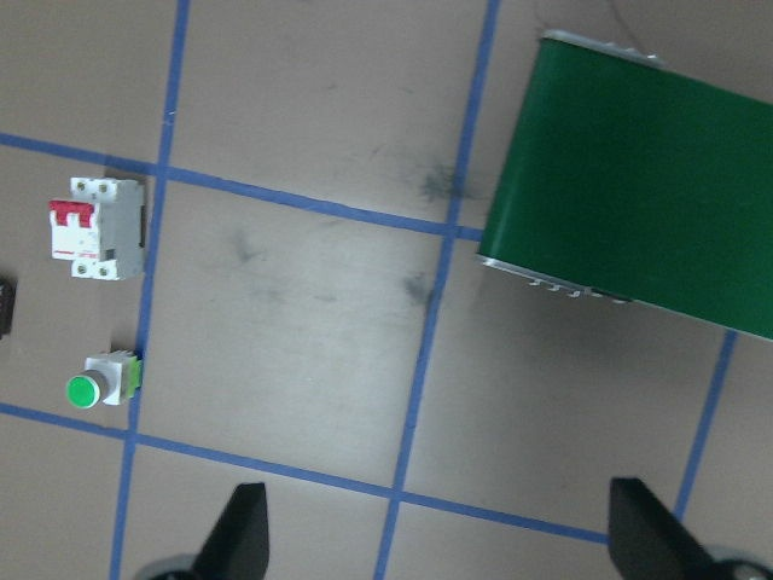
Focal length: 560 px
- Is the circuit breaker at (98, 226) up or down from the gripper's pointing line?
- It's up.
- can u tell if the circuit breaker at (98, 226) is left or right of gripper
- For the circuit breaker at (98, 226), it's left.
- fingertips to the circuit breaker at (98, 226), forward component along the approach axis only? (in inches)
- Approximately 10 in.
